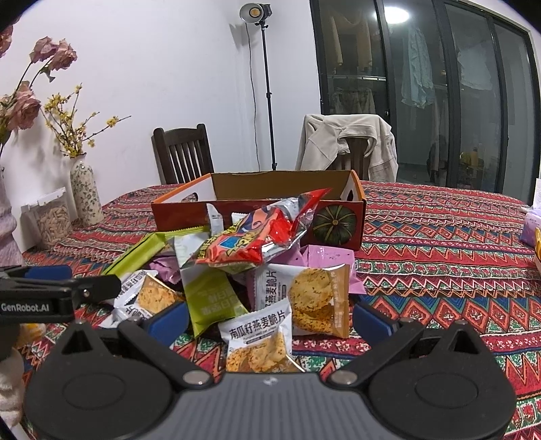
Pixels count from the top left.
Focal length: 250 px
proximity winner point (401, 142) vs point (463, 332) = Point (463, 332)
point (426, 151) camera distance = 1.97 m
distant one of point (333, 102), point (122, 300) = Point (333, 102)
